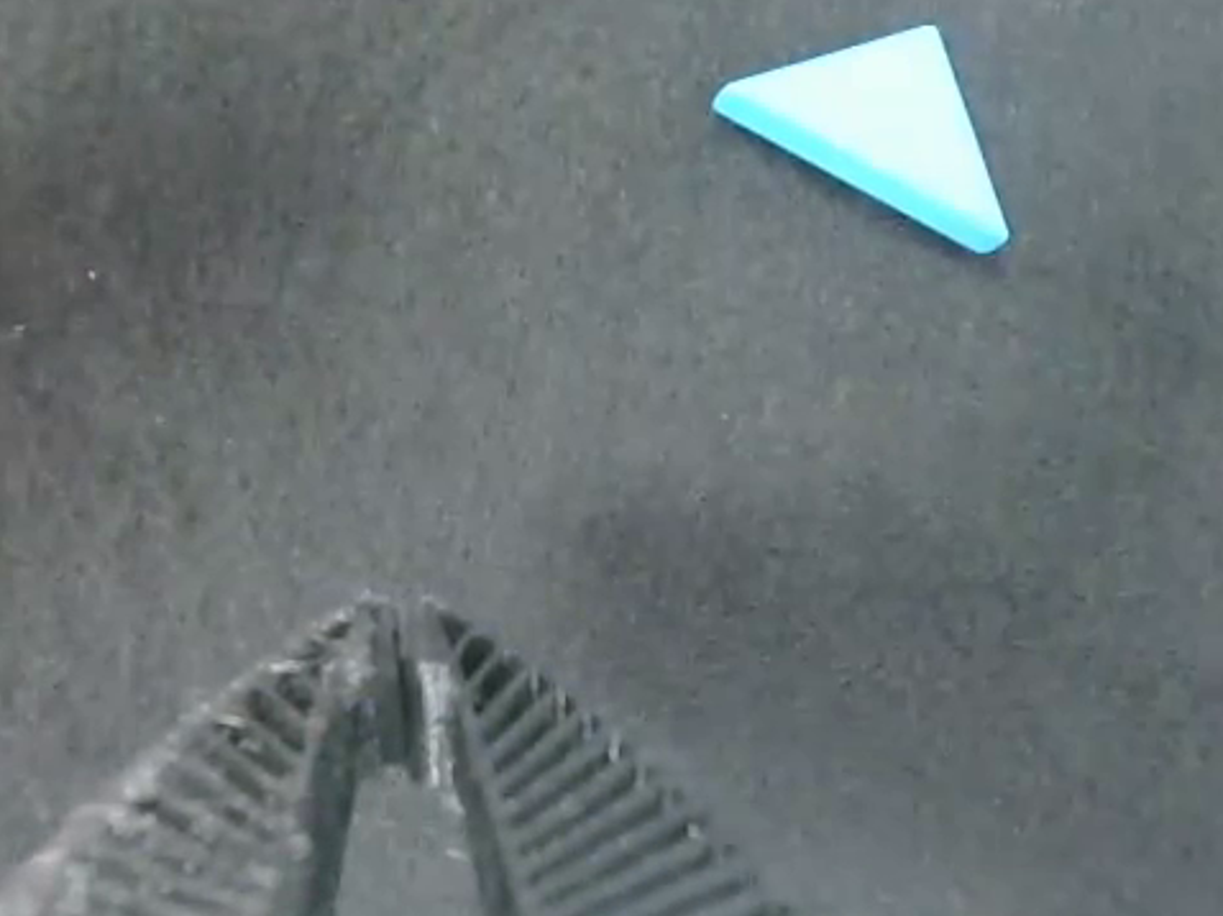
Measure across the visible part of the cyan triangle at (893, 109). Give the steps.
Actual size ≈ 2.6 cm
Opposite edges: (852, 185), (937, 28)
Size in pixels = √((937 − 852)² + (185 − 28)²) = 179 px
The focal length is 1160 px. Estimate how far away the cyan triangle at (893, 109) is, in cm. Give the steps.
Distance = focal length × actual size ÷ size in pixels = 1160 × 2.6 ÷ 179 = 16.8 cm
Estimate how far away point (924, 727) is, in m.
0.178
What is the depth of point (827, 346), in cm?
18.1
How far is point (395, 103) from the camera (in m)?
0.176
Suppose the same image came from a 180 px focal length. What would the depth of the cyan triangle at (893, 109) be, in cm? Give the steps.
Distance = focal length × actual size ÷ size in pixels = 180 × 2.6 ÷ 179 = 2.6 cm
